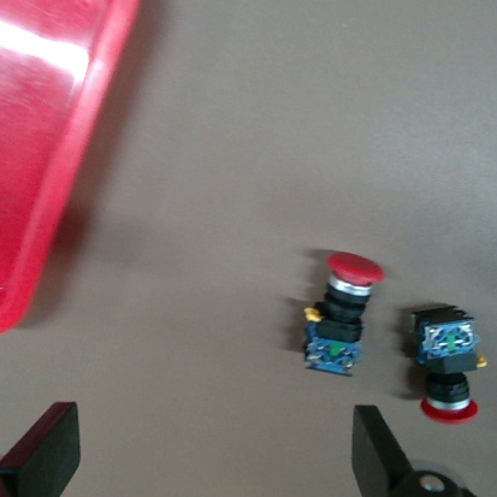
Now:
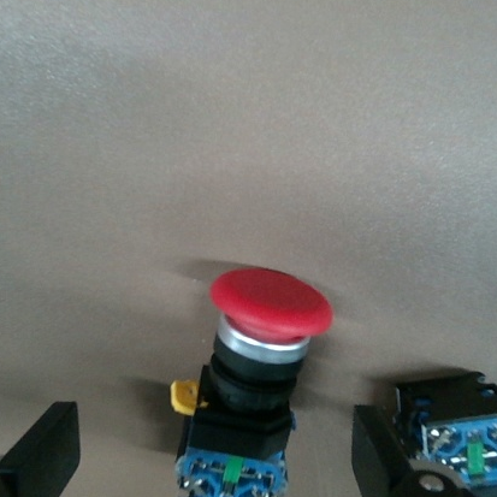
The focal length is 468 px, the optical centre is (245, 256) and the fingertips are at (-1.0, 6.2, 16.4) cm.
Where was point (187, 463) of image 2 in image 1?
[313, 346]
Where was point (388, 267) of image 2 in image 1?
[408, 252]
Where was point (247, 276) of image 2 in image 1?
[341, 256]
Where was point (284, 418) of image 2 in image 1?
[359, 324]
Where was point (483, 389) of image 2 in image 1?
[456, 312]
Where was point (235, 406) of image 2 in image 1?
[337, 317]
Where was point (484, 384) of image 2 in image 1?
[457, 310]
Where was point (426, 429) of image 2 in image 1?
[427, 328]
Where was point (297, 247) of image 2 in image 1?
[364, 243]
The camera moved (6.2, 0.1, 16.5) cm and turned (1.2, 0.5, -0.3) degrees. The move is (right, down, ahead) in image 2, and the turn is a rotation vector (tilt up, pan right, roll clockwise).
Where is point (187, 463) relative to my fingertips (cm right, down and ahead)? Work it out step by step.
Same point in image 1: (313, 346)
Lens distortion: small
Without the rotation = (313, 346) rotated by (-1.2, -0.5, 0.3) degrees = (309, 356)
Disparity in x = 309 - 187 = 122 px
Pixels from centre = 309 - 245 = 64 px
Depth = (focal length · move right - pixels from centre · move ahead) / disparity = (468 · 6.2 - 64 · 16.5) / 122 = (2901.6 - 1056) / 122 = 1845.6 / 122 = 15.1 cm
Right of the camera = (x - centre x) · depth / focal length = (187 - 245) · 15.1 / 468 = -1.9 cm
Down from the camera = (y - centre y) · depth / focal length = (463 - 256) · 15.1 / 468 = 6.7 cm
Offset = (right, down, depth) - fingertips = (-1.9, 6.7, 15.1) - (-1.0, 6.2, 16.4) = (-0.9, 0.5, -1.3) cm
Between the fingers? yes
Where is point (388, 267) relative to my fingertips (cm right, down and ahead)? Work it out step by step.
Same point in image 1: (408, 252)
Lens distortion: small, but the point shifts too little to triangulate reliably
Estimated depth ≈ 16.2 cm
Right of the camera = (x - centre x) · depth / focal length = (388 - 245) · 16.2 / 468 = 5.0 cm
Down from the camera = (y - centre y) · depth / focal length = (267 - 256) · 16.2 / 468 = 0.4 cm
Offset = (right, down, depth) - fingertips = (5.0, 0.4, 16.2) - (-1.0, 6.2, 16.4) = (6.0, -5.8, -0.2) cm
Between the fingers? no
